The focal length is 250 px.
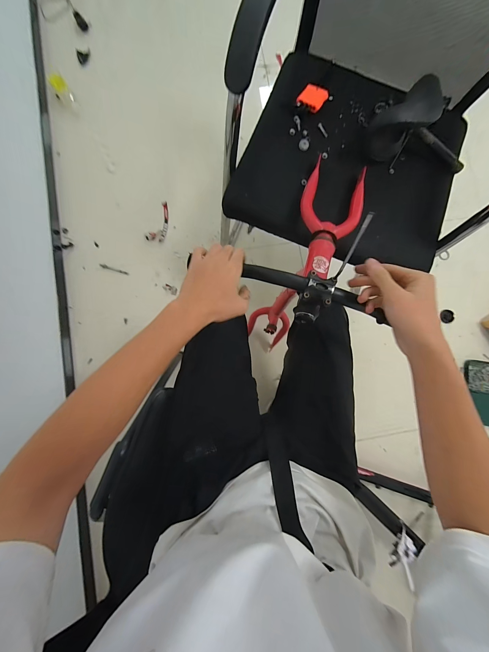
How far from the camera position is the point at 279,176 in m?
0.547

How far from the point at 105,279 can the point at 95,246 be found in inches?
5.65

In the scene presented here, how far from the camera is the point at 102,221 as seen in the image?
0.975 metres

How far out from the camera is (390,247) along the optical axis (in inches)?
21.63

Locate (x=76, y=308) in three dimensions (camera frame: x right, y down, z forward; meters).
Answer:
(-0.620, -0.064, 0.933)

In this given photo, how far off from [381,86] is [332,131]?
0.553 feet

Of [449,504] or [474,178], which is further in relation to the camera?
[474,178]

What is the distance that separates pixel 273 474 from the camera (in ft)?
1.281

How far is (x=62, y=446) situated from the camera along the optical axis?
0.224 meters

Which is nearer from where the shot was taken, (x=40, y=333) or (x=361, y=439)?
(x=40, y=333)

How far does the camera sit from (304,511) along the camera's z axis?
0.363 meters

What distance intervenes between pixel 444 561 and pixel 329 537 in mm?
165

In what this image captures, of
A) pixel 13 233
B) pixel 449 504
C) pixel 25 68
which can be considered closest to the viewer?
pixel 449 504

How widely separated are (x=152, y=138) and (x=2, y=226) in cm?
63.0

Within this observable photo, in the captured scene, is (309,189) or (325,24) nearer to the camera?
(309,189)

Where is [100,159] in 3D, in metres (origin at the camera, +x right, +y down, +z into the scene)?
(-0.570, -0.660, 0.997)

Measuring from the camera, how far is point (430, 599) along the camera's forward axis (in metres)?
0.208

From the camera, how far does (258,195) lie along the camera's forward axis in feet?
1.772

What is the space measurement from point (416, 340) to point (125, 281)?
94.7 cm

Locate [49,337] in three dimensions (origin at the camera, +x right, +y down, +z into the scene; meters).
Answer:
(-0.639, 0.038, 0.827)

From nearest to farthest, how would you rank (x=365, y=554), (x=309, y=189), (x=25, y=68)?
(x=365, y=554) < (x=309, y=189) < (x=25, y=68)

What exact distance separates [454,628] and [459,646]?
0.43 inches

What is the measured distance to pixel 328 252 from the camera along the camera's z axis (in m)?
0.454
